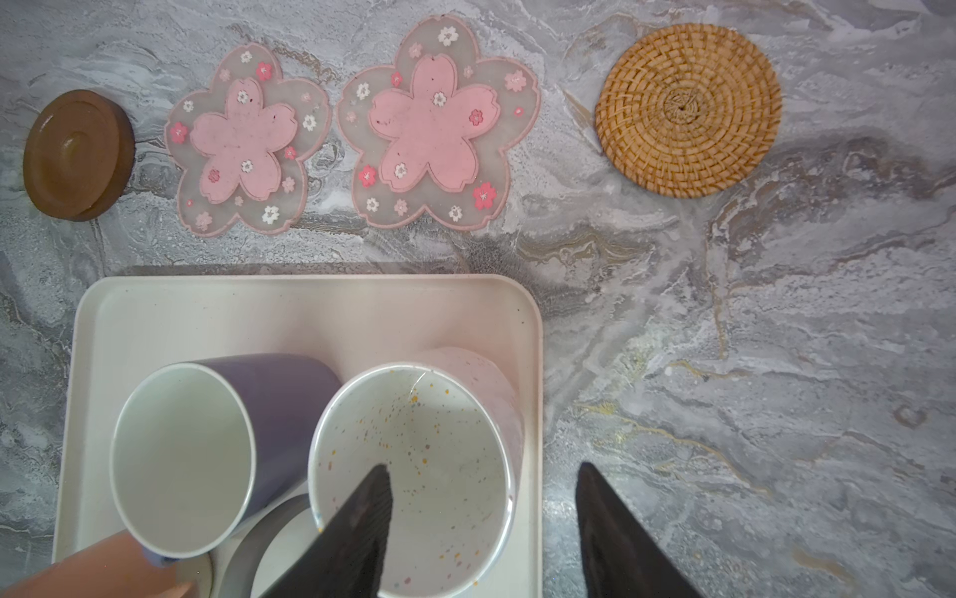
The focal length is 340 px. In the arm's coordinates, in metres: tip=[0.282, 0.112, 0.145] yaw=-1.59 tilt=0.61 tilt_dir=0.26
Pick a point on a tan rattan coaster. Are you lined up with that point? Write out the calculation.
Tan rattan coaster: at (687, 111)
Spot straight below the gripper: (494, 442)
Offset right in the image: about 0.114 m
Offset up in the image: about 0.171 m
Image right, in the arm's axes = (cos(yaw), sin(yaw)) = (cos(-1.59), sin(-1.59)) = (-0.019, -1.000)
Image up, in the arm's axes = (-sin(yaw), cos(yaw)) = (1.000, -0.019)
Move = offset right * image right + offset up * image up = 0.114 * (-0.019, -1.000) + 0.171 * (1.000, -0.019) = (0.169, -0.117) m
Target = tip + move = (0.282, 0.112) + (0.169, -0.117) = (0.451, -0.005) m
Distance to move = sqrt(0.169^2 + (-0.117)^2) = 0.206 m
Lined up (within 0.02 m)? 0.206 >= 0.02, so no
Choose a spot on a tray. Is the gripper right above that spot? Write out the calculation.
Tray: at (418, 315)
Spot straight below the gripper: (494, 442)
Offset right in the image: about -0.066 m
Offset up in the image: about 0.051 m
Image right, in the arm's axes = (cos(yaw), sin(yaw)) = (cos(-1.59), sin(-1.59)) = (-0.019, -1.000)
Image up, in the arm's axes = (-sin(yaw), cos(yaw)) = (1.000, -0.019)
Move = offset right * image right + offset up * image up = -0.066 * (-0.019, -1.000) + 0.051 * (1.000, -0.019) = (0.052, 0.065) m
Target = tip + move = (0.282, 0.112) + (0.052, 0.065) = (0.334, 0.177) m
Distance to move = sqrt(0.052^2 + 0.065^2) = 0.083 m
Lined up (within 0.02 m)? 0.083 >= 0.02, so no
